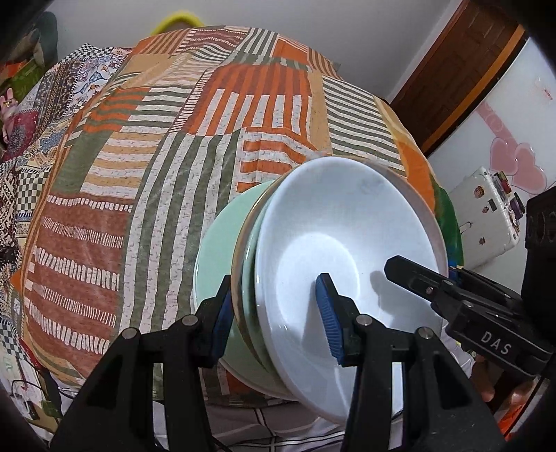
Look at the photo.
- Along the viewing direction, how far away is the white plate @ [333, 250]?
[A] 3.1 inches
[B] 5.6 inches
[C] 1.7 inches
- [B]
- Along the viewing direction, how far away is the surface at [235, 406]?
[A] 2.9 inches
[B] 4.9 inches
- [B]
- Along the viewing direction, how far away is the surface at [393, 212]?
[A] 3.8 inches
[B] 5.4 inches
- [B]
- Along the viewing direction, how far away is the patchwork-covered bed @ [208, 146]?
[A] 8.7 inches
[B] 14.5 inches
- [A]
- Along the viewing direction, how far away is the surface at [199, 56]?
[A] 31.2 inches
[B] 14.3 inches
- [B]
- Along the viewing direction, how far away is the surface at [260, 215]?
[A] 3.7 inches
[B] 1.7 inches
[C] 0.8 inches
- [A]
